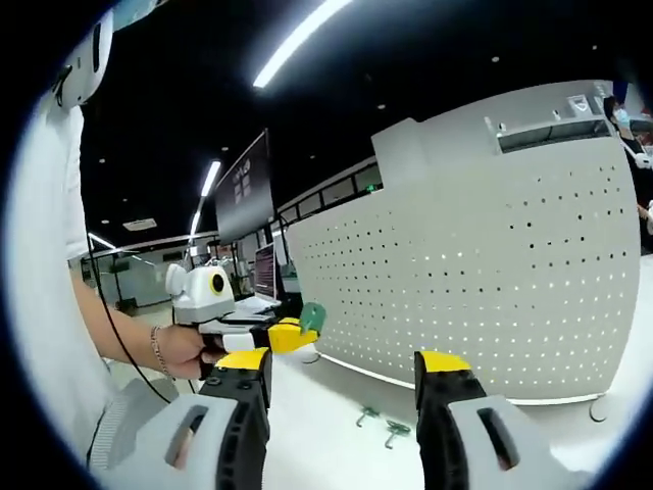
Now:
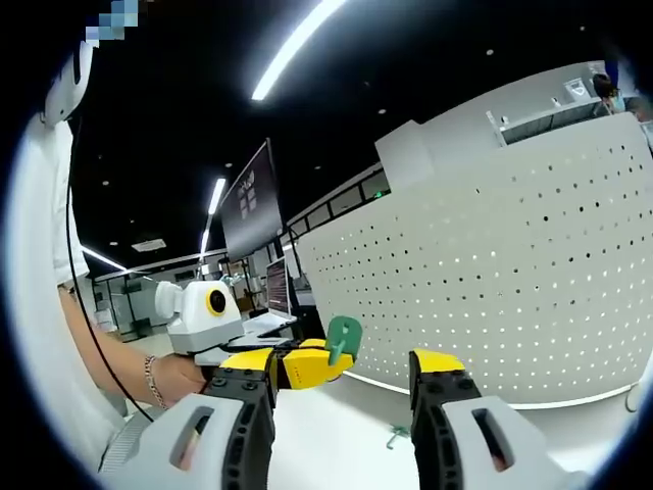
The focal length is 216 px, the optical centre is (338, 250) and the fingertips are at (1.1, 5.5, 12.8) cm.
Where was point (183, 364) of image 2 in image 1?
[186, 333]
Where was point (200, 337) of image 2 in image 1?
[203, 311]
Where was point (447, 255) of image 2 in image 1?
[433, 251]
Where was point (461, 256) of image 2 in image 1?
[447, 253]
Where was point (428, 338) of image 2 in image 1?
[409, 327]
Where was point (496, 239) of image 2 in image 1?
[481, 239]
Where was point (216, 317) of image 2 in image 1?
[216, 296]
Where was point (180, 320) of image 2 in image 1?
[186, 296]
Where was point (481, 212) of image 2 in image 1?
[468, 214]
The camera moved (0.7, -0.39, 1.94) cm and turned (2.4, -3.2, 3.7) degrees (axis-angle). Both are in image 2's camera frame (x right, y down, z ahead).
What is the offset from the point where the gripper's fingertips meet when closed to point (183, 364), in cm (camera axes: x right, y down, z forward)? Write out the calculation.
Same point in image 1: (186, 333)
Lens distortion: too large to triangulate
Depth by eye ≈ 14.1 cm
Right of the camera ≈ -14.5 cm
Down from the camera ≈ 10.6 cm
From the fingertips = (right, down, depth) − fingertips = (-14.5, 10.6, 14.1) − (1.1, 5.5, 12.8) = (-15.6, 5.1, 1.3) cm
Between the fingers? no
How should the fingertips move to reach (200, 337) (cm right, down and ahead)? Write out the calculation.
Same point in image 1: (203, 311)
Lens distortion: too large to triangulate
Depth by eye ≈ 14.8 cm
Right of the camera ≈ -11.9 cm
Down from the camera ≈ 7.5 cm
From the fingertips = (right, down, depth) − fingertips = (-11.9, 7.5, 14.8) − (1.1, 5.5, 12.8) = (-13.0, 2.0, 2.0) cm
Between the fingers? no
